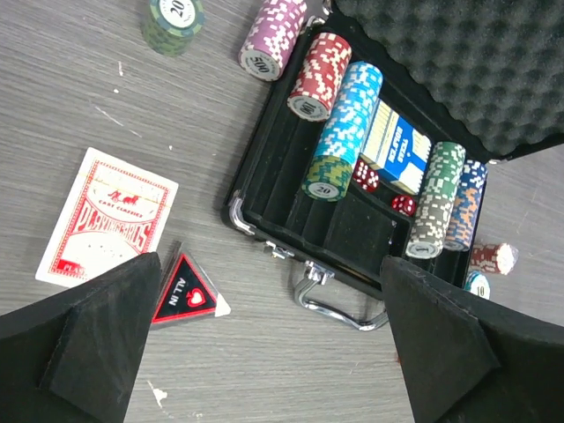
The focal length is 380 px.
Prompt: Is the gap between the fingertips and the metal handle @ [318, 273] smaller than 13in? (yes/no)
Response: yes

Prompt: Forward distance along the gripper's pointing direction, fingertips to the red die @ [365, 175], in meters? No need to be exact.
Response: About 0.18m, forward only.

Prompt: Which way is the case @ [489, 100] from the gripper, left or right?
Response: Right for the case @ [489, 100].

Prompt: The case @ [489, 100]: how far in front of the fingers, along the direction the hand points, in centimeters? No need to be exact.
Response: 26cm in the pointing direction.

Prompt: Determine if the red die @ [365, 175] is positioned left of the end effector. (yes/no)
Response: no

